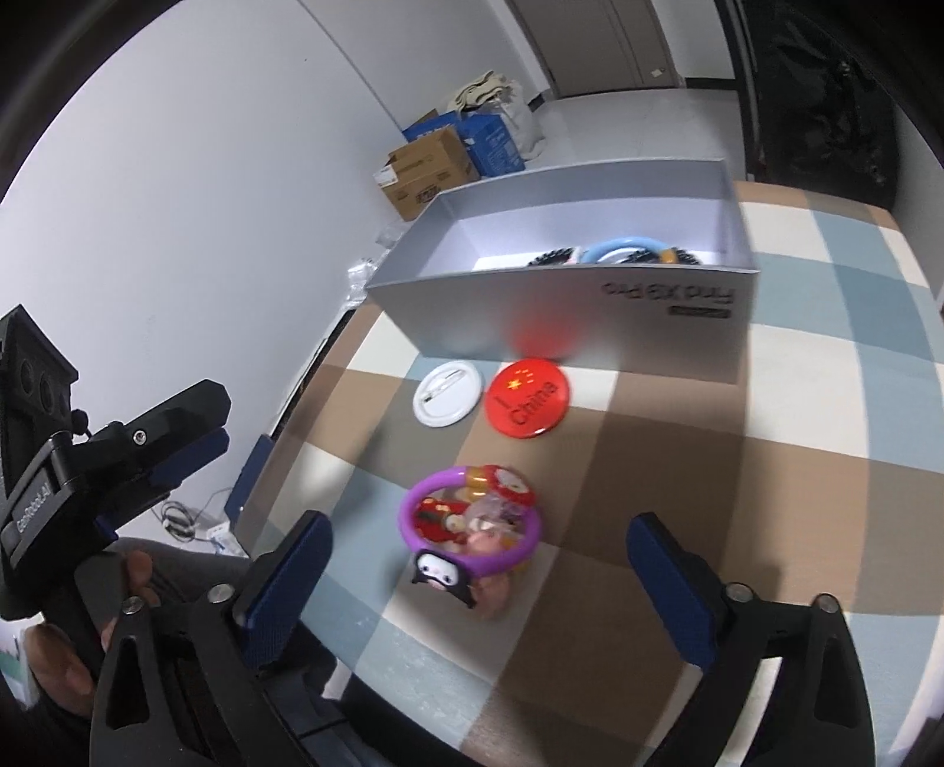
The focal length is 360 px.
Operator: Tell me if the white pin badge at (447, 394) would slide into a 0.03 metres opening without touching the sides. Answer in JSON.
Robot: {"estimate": false}
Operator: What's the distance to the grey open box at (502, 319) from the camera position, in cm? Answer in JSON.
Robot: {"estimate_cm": 16.3}
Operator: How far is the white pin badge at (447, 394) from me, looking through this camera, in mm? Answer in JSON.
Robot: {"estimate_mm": 199}
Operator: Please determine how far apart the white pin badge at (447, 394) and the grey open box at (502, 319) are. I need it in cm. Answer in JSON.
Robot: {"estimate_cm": 5.7}
